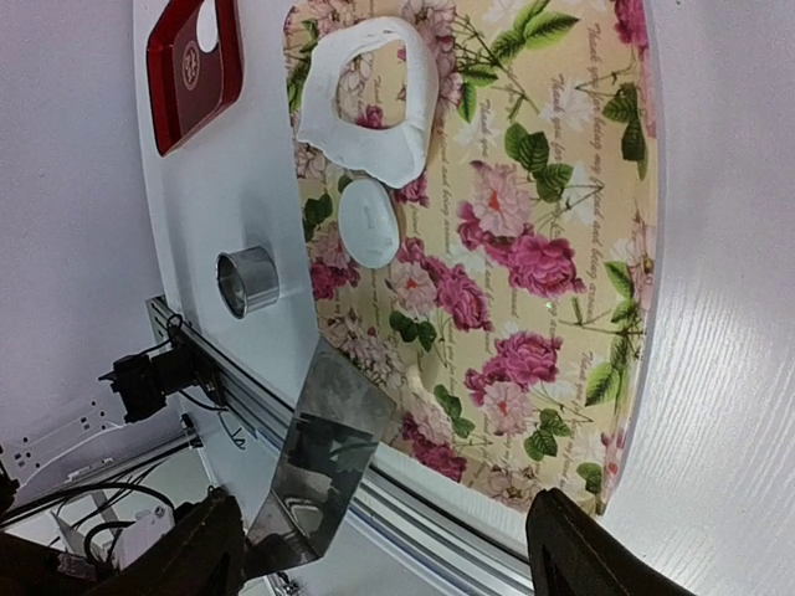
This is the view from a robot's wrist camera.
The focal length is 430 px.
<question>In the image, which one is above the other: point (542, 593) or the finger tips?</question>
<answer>The finger tips.</answer>
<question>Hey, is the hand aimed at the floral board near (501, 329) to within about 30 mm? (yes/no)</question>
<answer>No.</answer>
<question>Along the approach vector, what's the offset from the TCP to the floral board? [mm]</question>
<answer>About 114 mm.</answer>
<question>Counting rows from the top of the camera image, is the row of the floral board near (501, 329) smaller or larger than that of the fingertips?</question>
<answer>Smaller.</answer>
